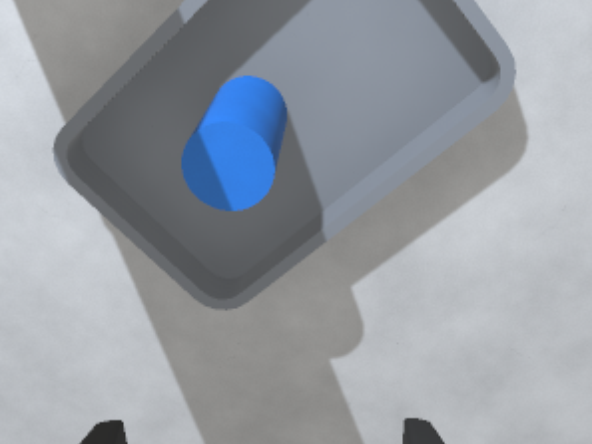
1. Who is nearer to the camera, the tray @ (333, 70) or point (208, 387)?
The tray @ (333, 70).
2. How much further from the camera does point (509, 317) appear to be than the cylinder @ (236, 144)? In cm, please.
11.9 centimetres.
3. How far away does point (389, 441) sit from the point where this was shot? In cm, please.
44.4 centimetres.
